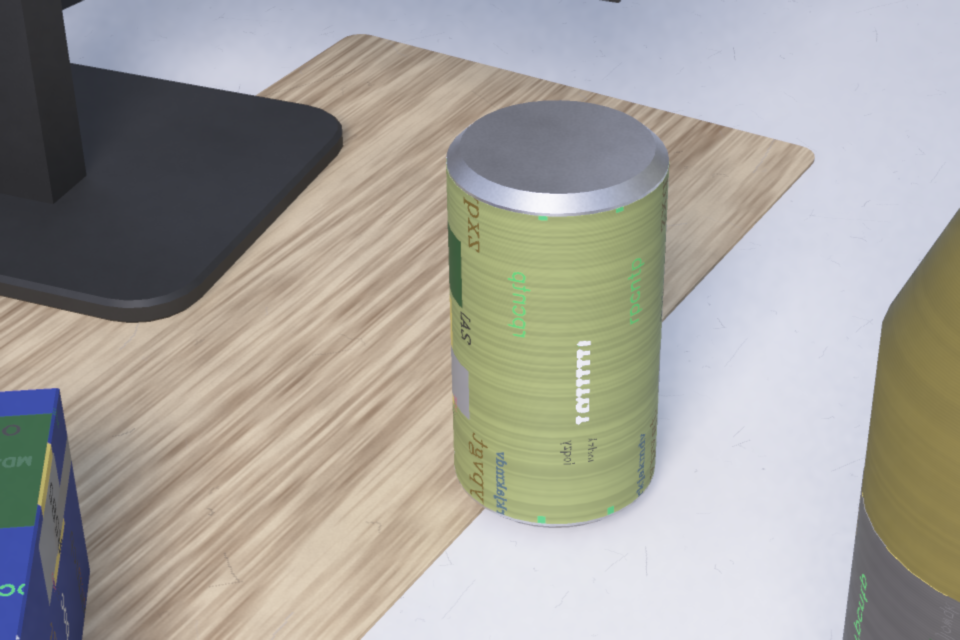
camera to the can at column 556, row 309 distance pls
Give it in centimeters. approx. 55.4 centimeters
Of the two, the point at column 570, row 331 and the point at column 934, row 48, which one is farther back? the point at column 934, row 48
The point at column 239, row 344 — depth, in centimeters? approx. 69.4 centimeters
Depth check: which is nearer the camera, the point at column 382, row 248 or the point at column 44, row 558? the point at column 44, row 558
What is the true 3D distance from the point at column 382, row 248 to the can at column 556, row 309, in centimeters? approx. 20.5 centimeters
